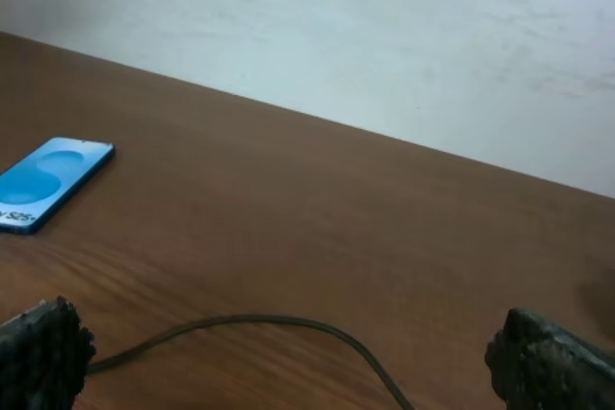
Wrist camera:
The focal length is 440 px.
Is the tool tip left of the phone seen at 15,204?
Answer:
no
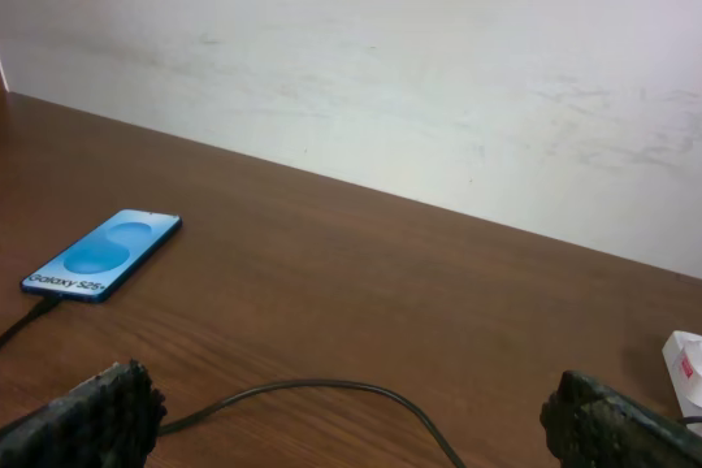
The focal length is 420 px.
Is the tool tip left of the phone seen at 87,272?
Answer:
no
